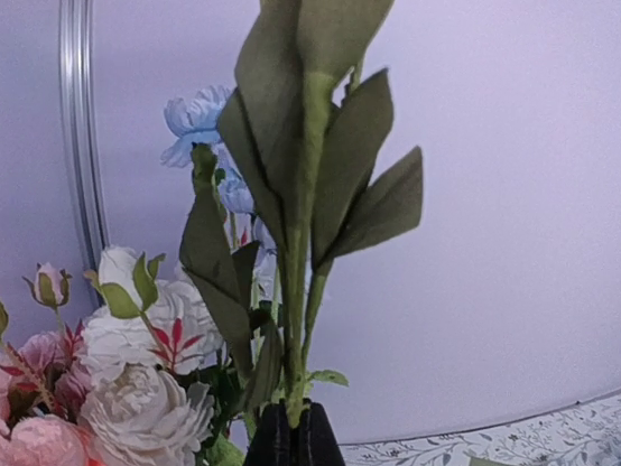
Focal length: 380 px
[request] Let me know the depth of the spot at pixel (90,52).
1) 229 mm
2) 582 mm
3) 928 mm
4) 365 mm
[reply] 4
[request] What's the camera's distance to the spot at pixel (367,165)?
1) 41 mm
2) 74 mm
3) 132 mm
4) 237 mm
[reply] 2
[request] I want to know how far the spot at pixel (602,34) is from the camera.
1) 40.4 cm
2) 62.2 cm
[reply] 1
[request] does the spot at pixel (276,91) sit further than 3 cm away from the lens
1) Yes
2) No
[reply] 1
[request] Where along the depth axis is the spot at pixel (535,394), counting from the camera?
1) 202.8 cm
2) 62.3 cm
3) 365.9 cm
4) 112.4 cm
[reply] 2
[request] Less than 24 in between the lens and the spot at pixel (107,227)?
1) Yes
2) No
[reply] 1
